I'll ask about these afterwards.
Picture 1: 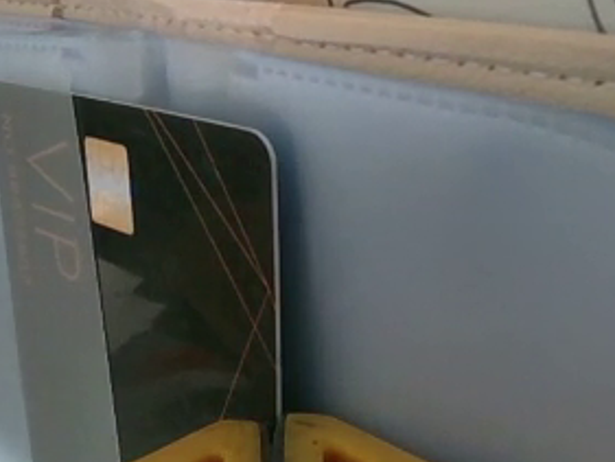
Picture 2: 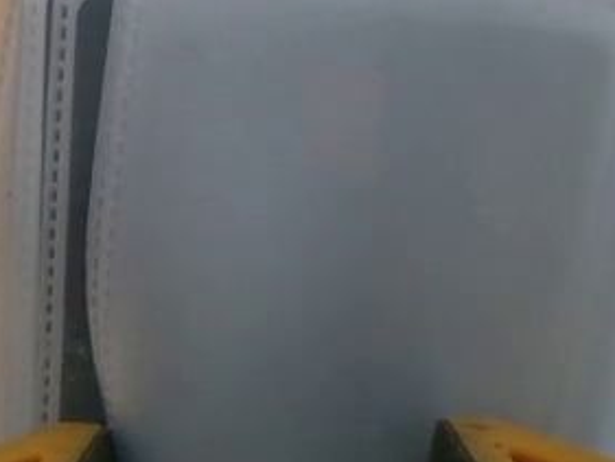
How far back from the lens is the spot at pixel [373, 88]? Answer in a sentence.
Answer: I'd say 9.5 cm.
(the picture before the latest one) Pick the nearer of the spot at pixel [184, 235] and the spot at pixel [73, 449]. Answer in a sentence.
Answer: That would be the spot at pixel [184, 235].
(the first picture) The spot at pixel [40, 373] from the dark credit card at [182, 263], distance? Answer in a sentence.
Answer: It comes to 4.6 cm.
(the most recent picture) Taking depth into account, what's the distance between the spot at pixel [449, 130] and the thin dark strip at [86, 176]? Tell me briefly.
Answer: Approximately 4.2 cm.
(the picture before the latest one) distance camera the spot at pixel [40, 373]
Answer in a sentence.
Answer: The spot at pixel [40, 373] sits about 13.1 cm away.
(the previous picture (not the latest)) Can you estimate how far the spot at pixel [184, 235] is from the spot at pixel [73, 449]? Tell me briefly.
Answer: Somewhere around 5.1 cm.
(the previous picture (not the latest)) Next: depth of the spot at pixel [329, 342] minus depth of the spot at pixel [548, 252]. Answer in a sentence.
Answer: Depth difference is 2.0 cm.
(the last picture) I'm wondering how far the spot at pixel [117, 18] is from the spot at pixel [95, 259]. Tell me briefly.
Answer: Approximately 2.8 cm.
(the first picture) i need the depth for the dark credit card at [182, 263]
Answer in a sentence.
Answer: I'd say 9.7 cm.
